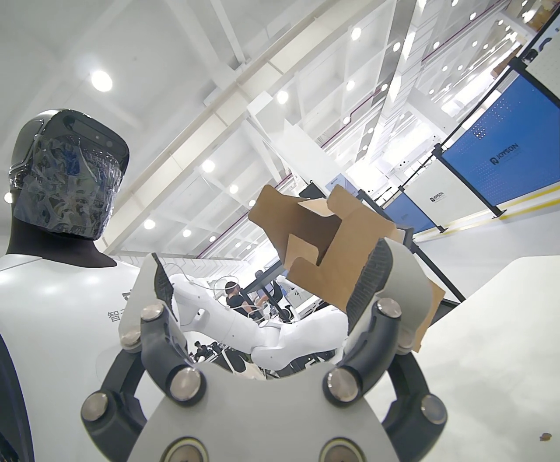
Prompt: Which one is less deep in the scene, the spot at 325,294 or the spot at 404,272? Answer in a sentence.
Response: Of the spot at 325,294 and the spot at 404,272, the lower depth value goes to the spot at 404,272.

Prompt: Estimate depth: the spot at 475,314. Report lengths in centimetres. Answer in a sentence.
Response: The spot at 475,314 has a depth from the camera of 47.8 cm.

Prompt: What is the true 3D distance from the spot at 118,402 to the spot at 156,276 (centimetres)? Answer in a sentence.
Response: Measured point to point, the spot at 118,402 and the spot at 156,276 are 4.8 cm apart.

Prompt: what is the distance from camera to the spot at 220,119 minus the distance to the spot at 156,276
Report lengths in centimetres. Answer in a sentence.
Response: The range offset of the spot at 220,119 beyond the spot at 156,276 is 364.5 cm.

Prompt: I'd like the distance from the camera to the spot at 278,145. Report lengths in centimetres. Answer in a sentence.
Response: The camera is separated from the spot at 278,145 by 411.2 cm.

